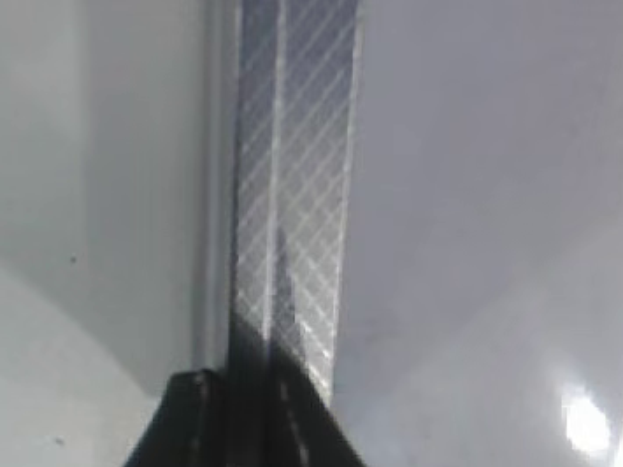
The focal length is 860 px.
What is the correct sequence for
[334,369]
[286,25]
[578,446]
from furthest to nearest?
[578,446] > [334,369] > [286,25]

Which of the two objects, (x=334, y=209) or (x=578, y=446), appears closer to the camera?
(x=334, y=209)

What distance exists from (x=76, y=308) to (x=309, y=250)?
0.03m

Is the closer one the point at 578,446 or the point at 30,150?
the point at 30,150

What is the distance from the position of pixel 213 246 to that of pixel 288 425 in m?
0.03

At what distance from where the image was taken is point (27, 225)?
4.47 inches

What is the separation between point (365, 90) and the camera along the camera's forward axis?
11.5 cm

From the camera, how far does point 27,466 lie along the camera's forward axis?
0.421 ft

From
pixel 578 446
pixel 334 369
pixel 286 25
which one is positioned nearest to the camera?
pixel 286 25

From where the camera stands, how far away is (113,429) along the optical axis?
0.428ft

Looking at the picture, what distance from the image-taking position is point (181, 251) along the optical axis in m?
0.12

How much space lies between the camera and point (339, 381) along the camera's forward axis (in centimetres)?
13.1

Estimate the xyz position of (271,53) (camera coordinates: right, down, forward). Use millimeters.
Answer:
(-5, -23, 109)

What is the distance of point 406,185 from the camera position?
0.12 meters

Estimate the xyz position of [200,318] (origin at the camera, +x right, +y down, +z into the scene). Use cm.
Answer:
(-1.6, 1.2, 12.5)

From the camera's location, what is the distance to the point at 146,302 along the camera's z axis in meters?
0.12

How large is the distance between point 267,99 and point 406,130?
0.02 m

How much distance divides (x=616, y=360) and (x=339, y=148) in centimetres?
6.2

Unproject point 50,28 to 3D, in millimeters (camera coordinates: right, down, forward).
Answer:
(-33, -26, 105)

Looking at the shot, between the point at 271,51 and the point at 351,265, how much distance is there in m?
0.03

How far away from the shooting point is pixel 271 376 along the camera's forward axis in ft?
0.39

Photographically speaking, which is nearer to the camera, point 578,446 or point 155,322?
point 155,322
